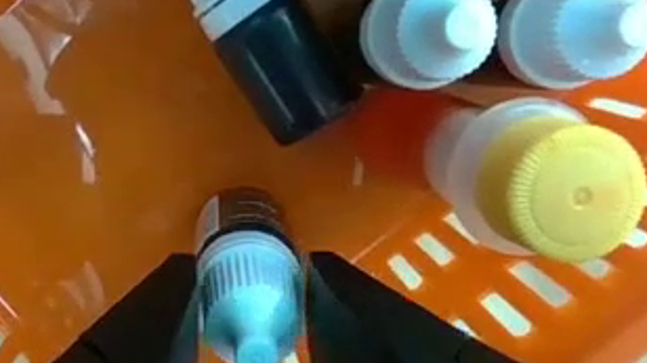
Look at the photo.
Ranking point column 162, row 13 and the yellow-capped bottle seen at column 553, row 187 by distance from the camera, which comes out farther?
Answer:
point column 162, row 13
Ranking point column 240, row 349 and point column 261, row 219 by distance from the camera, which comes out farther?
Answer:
point column 261, row 219
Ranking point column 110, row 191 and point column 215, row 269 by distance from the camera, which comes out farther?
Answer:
point column 110, row 191
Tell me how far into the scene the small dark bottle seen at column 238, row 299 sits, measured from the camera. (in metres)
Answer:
0.098 m
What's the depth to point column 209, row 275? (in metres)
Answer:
0.105 m
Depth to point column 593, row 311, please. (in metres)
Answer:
0.101 m
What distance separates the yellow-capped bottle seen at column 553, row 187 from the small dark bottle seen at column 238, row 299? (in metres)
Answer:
0.044 m
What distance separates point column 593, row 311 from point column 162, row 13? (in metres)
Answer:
0.089 m
